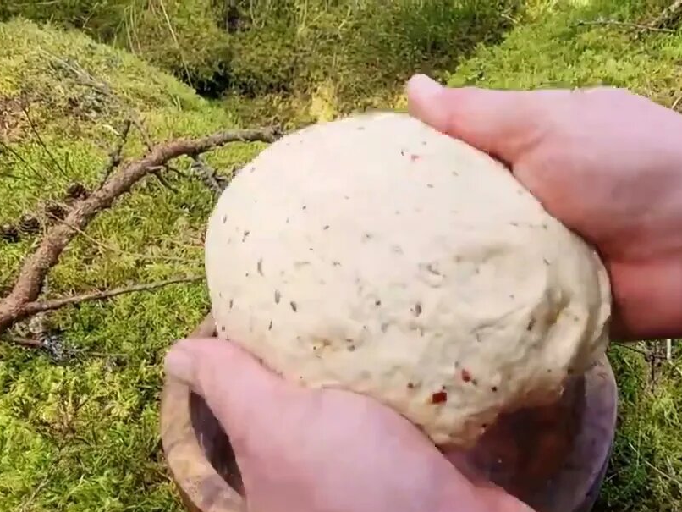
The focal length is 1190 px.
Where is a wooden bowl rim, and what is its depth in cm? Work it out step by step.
Location: (234, 504)
Edge pixels: (167, 459), (612, 446)
Size in the image = √((612 − 167)² + (459 − 446)²) = 445 px
Real size ≈ 24.7 cm
Depth = focal length × real size / size in the image = 1190 × 24.7 / 445 = 66.1 cm
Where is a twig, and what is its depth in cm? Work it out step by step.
Location: (103, 295)
Edge pixels: (24, 311), (203, 276)
Size in the image = √((203 − 24)² + (311 − 276)²) = 182 px
Real size ≈ 12.4 cm
Depth = focal length × real size / size in the image = 1190 × 12.4 / 182 = 81.1 cm
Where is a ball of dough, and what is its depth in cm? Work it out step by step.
Location: (404, 276)
Edge pixels: (215, 207), (605, 344)
Size in the image = √((605 − 215)² + (344 − 207)²) = 413 px
Real size ≈ 20.5 cm
Depth = focal length × real size / size in the image = 1190 × 20.5 / 413 = 59.1 cm
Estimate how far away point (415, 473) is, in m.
0.55
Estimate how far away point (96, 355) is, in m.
0.84
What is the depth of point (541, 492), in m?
0.66
